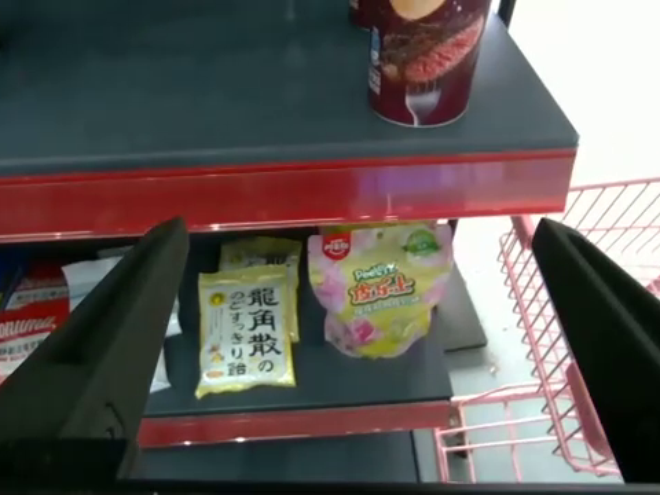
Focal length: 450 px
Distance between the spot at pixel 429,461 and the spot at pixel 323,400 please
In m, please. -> Close to 0.456 meters.
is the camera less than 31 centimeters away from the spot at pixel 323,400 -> no
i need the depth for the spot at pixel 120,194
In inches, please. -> I'd say 10.5 inches.
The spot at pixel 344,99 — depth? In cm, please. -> It's roughly 30.1 centimeters from the lens.
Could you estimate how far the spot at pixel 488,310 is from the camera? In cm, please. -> The camera is 132.6 centimeters from the spot at pixel 488,310.
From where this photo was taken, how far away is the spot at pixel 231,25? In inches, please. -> Estimated at 15.4 inches.
